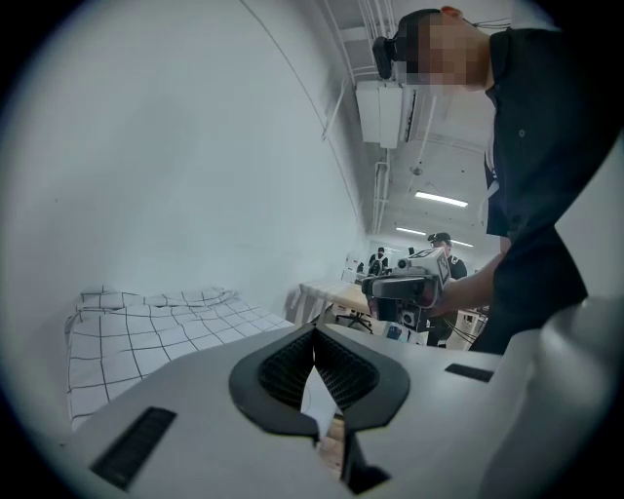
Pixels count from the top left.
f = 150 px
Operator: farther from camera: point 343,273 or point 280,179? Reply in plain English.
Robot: Checking point 343,273 against point 280,179, the farther from the camera turns out to be point 343,273.
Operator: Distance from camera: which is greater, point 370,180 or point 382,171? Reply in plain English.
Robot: Comparing point 382,171 and point 370,180, the more distant object is point 370,180.
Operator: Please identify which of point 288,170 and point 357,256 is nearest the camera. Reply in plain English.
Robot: Looking at point 288,170 and point 357,256, what sits nearer the lens is point 288,170.
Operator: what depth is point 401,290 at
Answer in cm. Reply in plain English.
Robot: The distance between the lens and point 401,290 is 21 cm.
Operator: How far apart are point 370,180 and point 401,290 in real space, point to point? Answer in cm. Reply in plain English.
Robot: The Euclidean distance from point 370,180 to point 401,290 measures 426 cm.
